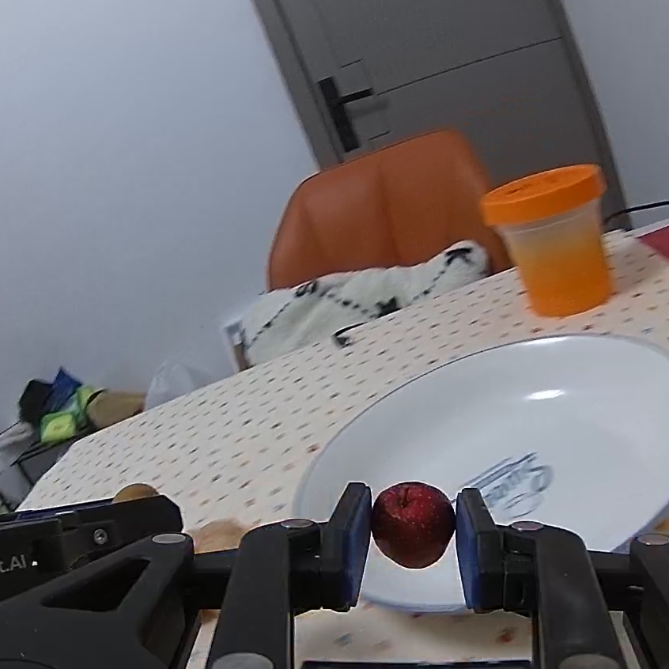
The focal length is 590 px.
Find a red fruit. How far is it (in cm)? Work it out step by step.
Position in the image: (411, 521)
Edges: (412, 482), (412, 568)
Size in the image = 568 − 482 = 86 px
True size ≈ 1.9 cm
Depth = focal length × true size ÷ size in the image = 590 × 1.9 ÷ 86 = 13.0 cm
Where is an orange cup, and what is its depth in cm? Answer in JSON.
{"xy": [548, 221], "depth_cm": 43.6}
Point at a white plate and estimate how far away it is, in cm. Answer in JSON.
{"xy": [579, 432], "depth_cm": 30.6}
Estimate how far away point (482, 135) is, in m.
1.695
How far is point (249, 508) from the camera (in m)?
0.374
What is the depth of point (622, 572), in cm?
8.6
